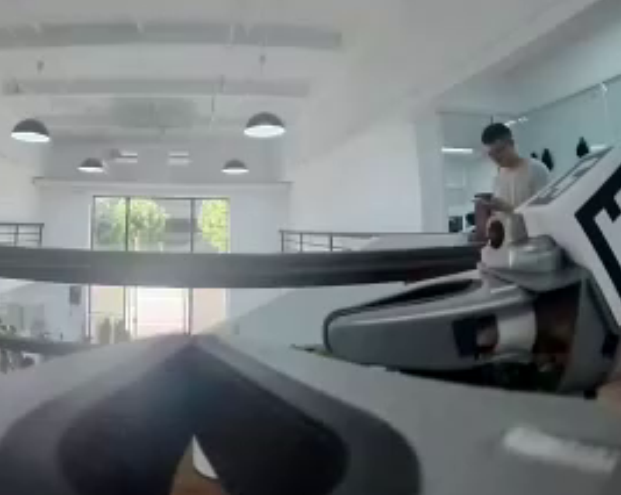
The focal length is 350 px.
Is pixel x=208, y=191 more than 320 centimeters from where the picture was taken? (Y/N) Y
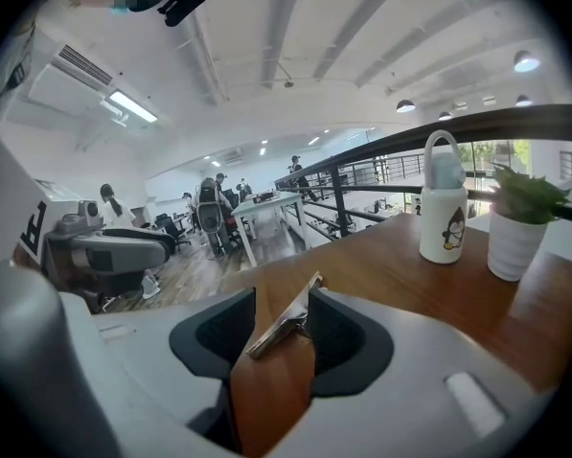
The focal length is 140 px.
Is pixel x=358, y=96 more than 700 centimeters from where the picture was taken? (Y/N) N
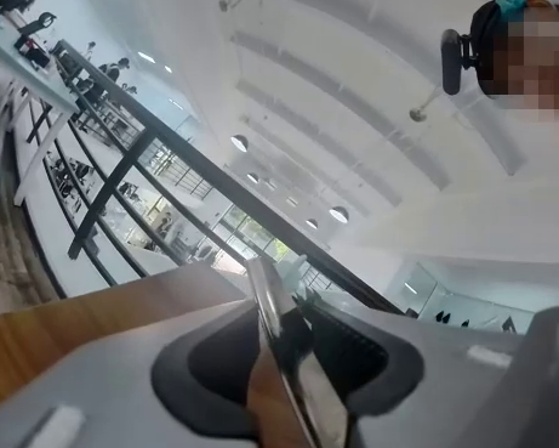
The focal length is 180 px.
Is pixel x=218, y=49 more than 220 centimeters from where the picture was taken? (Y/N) Y
